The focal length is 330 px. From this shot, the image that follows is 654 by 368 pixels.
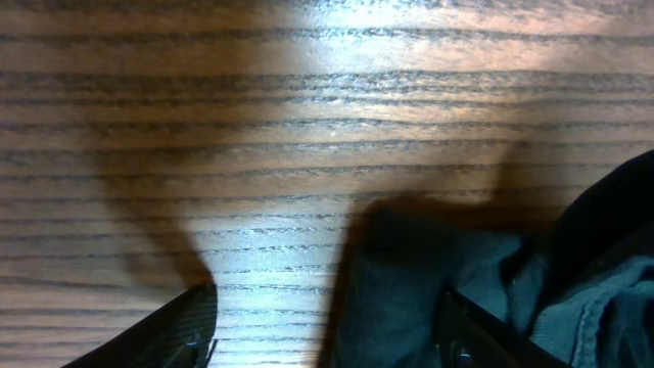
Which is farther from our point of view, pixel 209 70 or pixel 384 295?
pixel 384 295

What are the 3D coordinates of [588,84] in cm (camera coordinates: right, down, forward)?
(7.4, -2.9, 9.4)

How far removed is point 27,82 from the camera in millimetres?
65

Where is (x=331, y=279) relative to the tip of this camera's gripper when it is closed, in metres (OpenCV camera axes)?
(0.002, -0.004, 0.009)

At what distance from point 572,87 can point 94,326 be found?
0.494ft

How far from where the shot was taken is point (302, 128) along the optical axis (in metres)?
0.081

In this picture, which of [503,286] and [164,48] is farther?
[503,286]

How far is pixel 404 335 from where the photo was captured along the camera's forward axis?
3.80 inches

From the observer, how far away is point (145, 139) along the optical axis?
7.4 centimetres

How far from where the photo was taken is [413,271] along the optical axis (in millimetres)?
93

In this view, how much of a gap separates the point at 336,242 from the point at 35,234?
0.075 m

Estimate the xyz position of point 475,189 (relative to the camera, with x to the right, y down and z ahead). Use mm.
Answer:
(45, 1, 101)

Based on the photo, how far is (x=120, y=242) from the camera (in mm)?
83

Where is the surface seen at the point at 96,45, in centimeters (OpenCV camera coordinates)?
(-4.6, -2.7, 6.5)

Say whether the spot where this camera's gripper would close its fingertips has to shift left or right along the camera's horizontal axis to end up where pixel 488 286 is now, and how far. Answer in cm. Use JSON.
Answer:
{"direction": "right", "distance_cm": 4.8}

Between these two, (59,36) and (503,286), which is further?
(503,286)

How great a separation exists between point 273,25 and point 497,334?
0.078 metres

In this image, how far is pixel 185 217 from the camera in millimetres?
84

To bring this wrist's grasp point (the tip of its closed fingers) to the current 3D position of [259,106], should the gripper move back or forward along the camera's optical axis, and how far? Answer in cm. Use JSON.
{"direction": "back", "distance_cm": 1.9}

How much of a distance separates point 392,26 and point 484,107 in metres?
0.035

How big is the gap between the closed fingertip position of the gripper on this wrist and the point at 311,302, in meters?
0.012

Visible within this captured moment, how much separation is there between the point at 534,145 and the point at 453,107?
0.106ft

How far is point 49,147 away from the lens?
0.232 feet

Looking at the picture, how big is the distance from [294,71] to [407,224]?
52 mm

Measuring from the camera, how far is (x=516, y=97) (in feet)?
0.296
